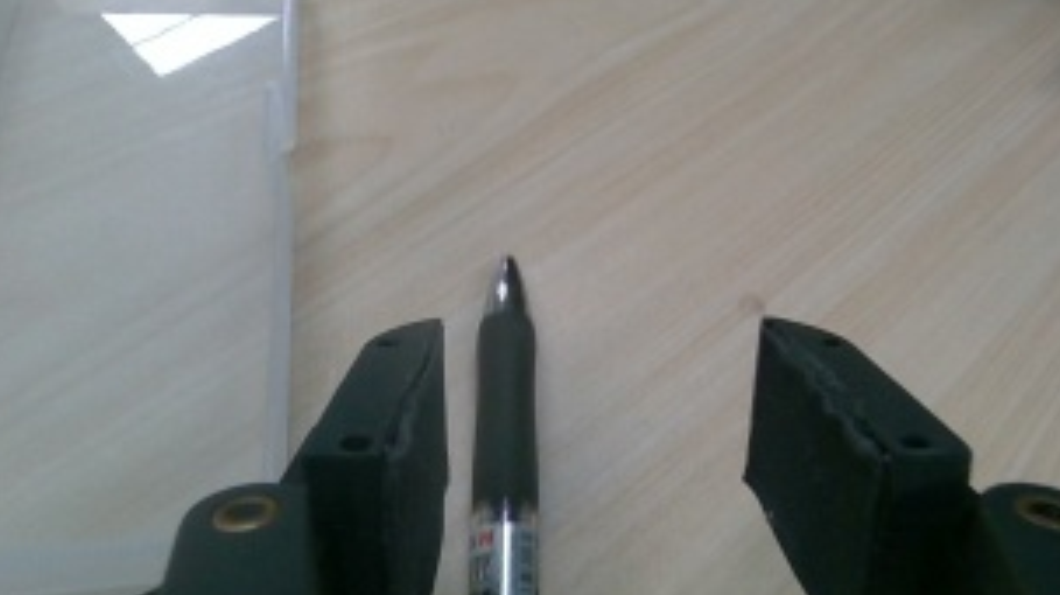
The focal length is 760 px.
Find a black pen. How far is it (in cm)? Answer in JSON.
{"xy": [505, 453], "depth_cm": 13.5}
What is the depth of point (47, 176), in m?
0.164
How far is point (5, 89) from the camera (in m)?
0.174
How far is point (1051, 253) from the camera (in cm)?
19.5
